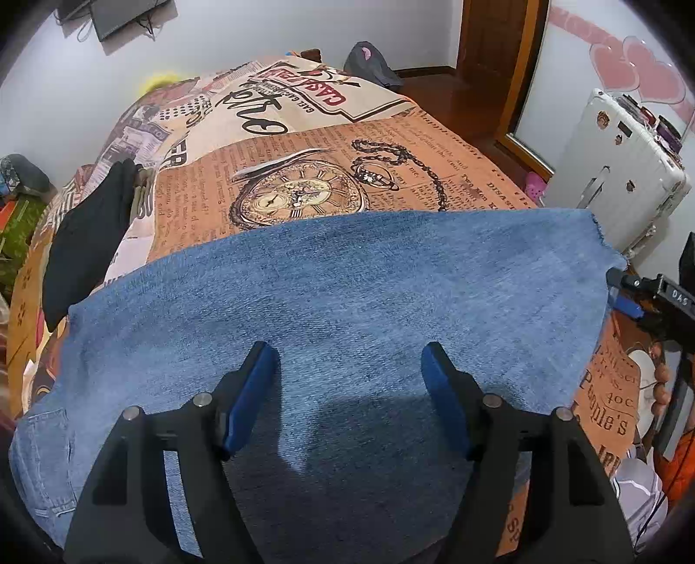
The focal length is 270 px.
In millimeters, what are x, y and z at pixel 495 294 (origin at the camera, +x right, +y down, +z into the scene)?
(89, 8, 144)

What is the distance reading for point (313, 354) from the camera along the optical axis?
0.12m

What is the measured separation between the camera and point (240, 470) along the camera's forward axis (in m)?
0.08

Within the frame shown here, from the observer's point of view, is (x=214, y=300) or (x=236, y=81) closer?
(x=214, y=300)

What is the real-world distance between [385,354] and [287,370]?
45 mm

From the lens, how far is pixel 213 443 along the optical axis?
0.06m

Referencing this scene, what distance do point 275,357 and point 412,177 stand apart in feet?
0.80

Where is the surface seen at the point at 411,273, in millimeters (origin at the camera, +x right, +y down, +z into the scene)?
(36, -5, 149)

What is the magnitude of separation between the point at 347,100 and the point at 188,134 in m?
0.25

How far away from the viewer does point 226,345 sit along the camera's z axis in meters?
0.12

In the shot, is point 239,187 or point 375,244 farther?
point 239,187

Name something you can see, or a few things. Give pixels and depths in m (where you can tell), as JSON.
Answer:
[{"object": "newspaper-print bedspread", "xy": [391, 147], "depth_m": 0.306}, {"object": "black garment", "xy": [87, 234]}, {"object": "blue jeans", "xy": [339, 294], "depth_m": 0.137}, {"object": "white suitcase", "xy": [617, 173]}]

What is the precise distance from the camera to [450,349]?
0.398ft

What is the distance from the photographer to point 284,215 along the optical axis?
215mm

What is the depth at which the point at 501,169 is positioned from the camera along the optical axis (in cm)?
101.9

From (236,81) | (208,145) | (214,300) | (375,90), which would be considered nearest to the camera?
(214,300)

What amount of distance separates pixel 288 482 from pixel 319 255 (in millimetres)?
117

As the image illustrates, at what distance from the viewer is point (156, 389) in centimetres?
10.3
